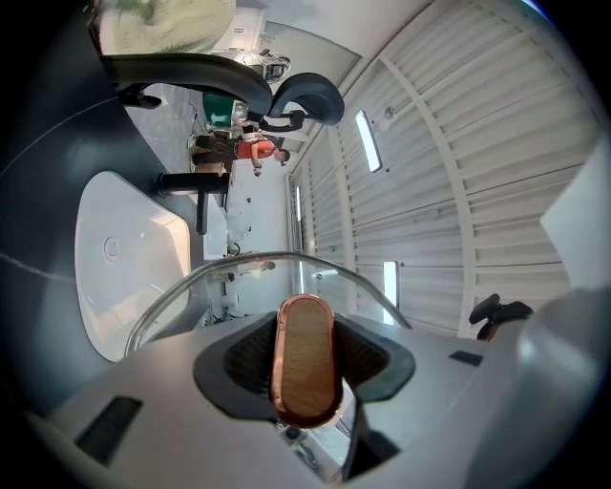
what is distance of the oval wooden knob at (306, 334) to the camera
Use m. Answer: 0.088 m.
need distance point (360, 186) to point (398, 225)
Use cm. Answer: 104.7 cm.
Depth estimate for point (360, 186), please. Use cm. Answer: 241.9 cm.
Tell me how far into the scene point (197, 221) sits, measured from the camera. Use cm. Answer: 28.2 cm.
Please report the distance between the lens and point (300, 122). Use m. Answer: 0.337 m.
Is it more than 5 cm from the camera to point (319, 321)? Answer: Yes.
